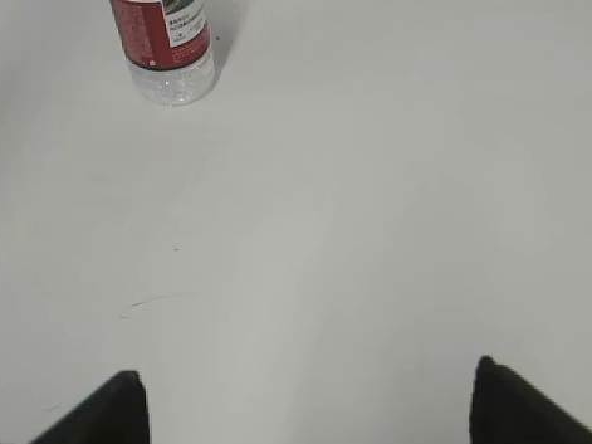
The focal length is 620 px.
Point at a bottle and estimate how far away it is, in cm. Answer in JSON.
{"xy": [164, 32], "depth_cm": 42.0}
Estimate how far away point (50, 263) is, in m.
0.369
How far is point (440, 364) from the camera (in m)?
0.336
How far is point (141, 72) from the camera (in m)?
0.446
